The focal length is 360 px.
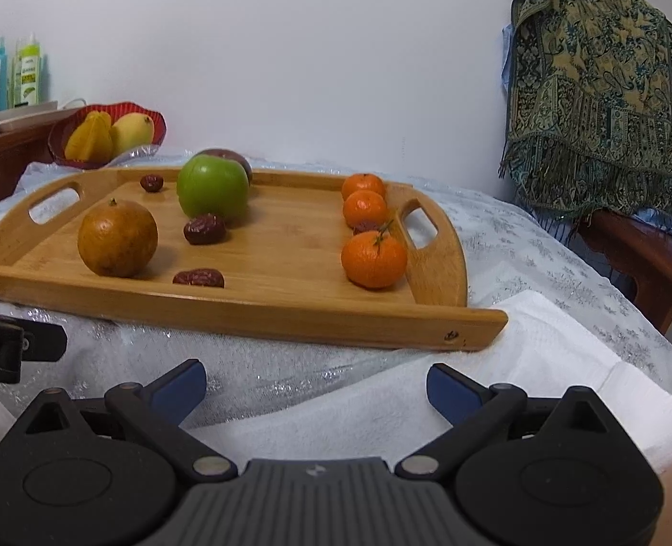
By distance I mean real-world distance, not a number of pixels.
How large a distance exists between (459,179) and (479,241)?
47.1cm

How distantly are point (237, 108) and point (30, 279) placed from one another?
0.632 metres

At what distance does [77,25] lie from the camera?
20.86 inches

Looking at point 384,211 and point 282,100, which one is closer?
point 384,211

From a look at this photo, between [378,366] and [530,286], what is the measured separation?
0.173 metres

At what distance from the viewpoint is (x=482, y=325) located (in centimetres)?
17.5

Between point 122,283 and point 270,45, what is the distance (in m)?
0.657

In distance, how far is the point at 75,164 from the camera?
416 millimetres

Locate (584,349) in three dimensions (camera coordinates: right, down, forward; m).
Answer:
(0.171, 0.051, 0.197)

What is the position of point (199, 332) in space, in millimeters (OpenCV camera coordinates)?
(-72, 32, 177)

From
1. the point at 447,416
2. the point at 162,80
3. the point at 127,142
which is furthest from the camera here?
the point at 162,80

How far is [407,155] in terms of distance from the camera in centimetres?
73.4

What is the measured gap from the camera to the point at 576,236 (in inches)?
24.49

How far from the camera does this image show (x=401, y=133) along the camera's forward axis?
712 millimetres

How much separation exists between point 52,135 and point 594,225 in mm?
1010

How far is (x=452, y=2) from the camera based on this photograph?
1.866 ft

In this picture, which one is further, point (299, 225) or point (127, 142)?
point (127, 142)

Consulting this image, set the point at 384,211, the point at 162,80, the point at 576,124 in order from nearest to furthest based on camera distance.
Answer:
1. the point at 384,211
2. the point at 576,124
3. the point at 162,80

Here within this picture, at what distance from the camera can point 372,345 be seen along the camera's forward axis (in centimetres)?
18.0

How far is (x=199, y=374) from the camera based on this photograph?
0.122 metres

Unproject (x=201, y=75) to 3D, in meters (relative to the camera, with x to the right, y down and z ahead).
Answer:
(-0.280, -0.424, 0.637)

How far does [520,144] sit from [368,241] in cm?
58.1
